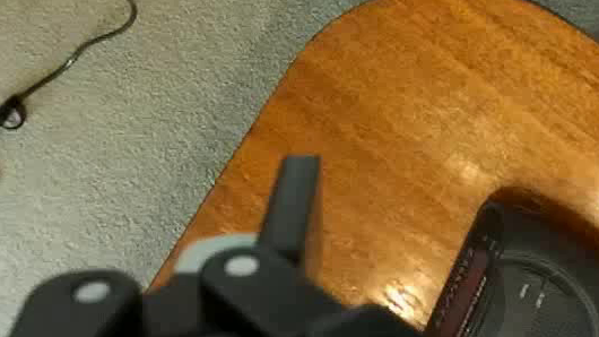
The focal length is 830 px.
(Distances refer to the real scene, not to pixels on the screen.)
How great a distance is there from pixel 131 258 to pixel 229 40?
0.416m

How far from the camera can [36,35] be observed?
1.460 metres

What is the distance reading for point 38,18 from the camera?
1.453m

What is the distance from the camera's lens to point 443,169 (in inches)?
21.23

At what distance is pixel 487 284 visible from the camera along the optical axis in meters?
0.495

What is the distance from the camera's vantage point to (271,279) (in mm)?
115

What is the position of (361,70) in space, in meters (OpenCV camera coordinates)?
(0.041, -0.066, 0.550)

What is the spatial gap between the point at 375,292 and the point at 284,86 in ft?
0.506

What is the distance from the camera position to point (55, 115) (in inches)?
57.92

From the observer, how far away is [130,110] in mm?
1421

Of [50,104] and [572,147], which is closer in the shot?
[572,147]

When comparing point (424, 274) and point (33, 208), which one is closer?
point (424, 274)

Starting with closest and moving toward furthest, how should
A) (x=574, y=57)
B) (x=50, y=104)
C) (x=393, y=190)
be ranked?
(x=574, y=57) → (x=393, y=190) → (x=50, y=104)

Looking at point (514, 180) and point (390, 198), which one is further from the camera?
point (390, 198)

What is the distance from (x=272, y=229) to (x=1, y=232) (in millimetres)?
1512

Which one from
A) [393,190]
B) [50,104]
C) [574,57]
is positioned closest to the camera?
[574,57]

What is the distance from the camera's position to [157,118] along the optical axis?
1.405 metres

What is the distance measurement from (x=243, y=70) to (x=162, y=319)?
48.61 inches

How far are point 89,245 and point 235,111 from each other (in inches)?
14.39

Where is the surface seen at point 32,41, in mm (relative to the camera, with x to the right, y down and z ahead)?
(-456, -221, 1465)

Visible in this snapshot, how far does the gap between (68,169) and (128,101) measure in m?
0.169

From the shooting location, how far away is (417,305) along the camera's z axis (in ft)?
1.845

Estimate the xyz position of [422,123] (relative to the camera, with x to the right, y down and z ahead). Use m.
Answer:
(0.081, -0.029, 0.540)
